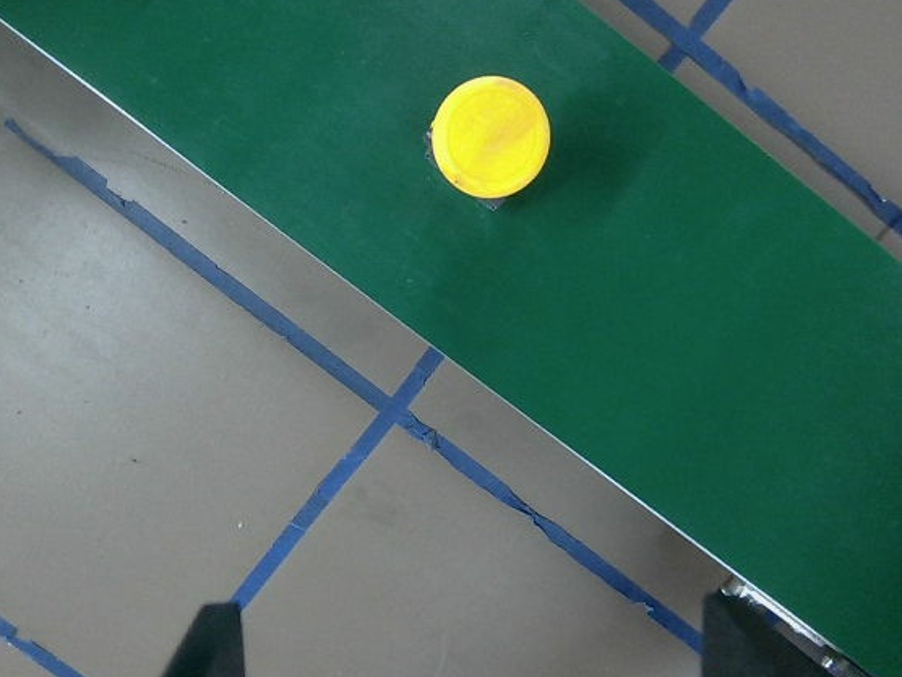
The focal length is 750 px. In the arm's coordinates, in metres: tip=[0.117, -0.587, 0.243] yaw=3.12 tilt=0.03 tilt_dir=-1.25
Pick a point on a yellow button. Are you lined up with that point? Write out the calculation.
Yellow button: at (490, 137)
Where the gripper would land: (440, 410)
Gap right in the image ≈ 0.017 m
Gap up in the image ≈ 0.122 m
Image right, in the arm's axes = (cos(yaw), sin(yaw)) = (cos(3.12), sin(3.12)) = (-1.000, 0.022)
Image up, in the arm's axes = (-sin(yaw), cos(yaw)) = (-0.022, -1.000)
Move = gap right × image right + gap up × image up = 0.017 × (-1.000, 0.022) + 0.122 × (-0.022, -1.000) = (-0.020, -0.122) m
New position = tip + move = (0.117, -0.587) + (-0.020, -0.122) = (0.097, -0.709) m
Length of the move = √((-0.020)² + (-0.122)²) = 0.124 m
Lined up (within 0.02 m)? 0.124 ≥ 0.02, so no
